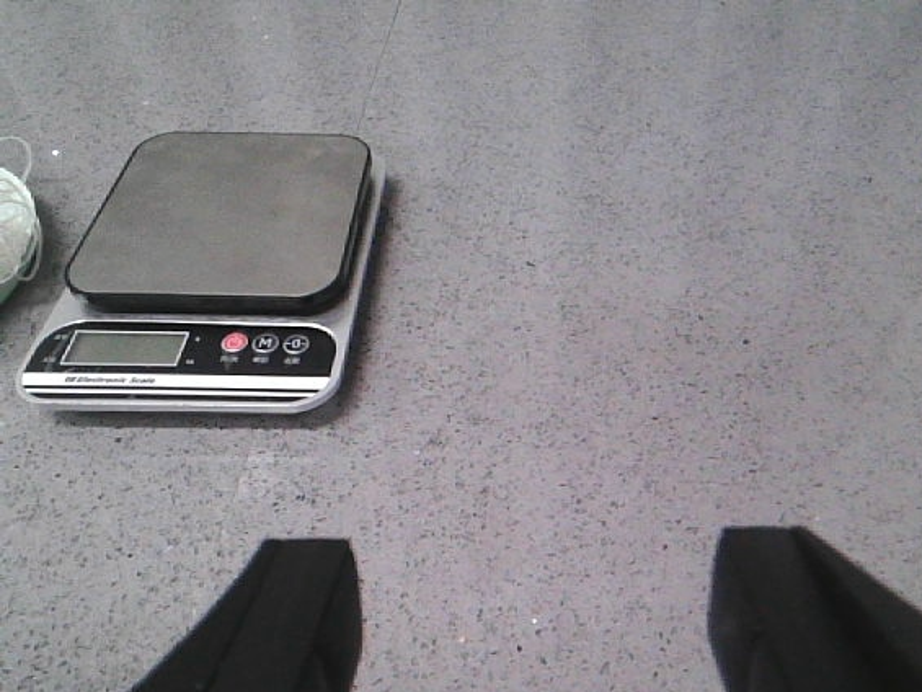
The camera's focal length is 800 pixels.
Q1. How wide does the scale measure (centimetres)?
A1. 14.3 centimeters

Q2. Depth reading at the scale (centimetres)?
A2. 39.8 centimeters

